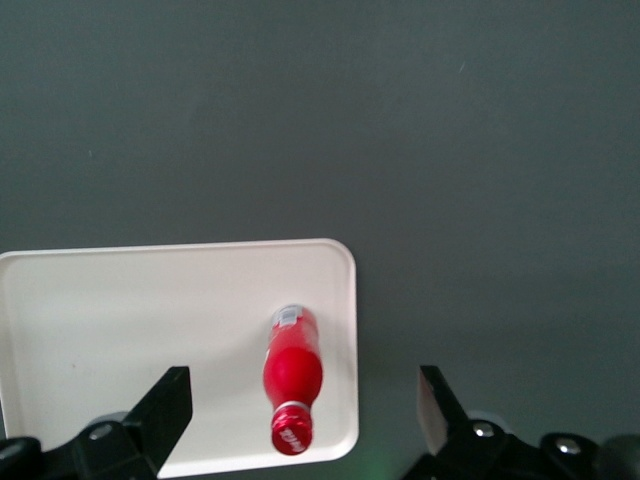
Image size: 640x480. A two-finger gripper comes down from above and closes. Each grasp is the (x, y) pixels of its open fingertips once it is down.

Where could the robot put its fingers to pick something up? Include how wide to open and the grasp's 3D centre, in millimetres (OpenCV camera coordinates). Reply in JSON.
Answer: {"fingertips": [[241, 391], [342, 412]], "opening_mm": 68, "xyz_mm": [-21, 106, 251]}

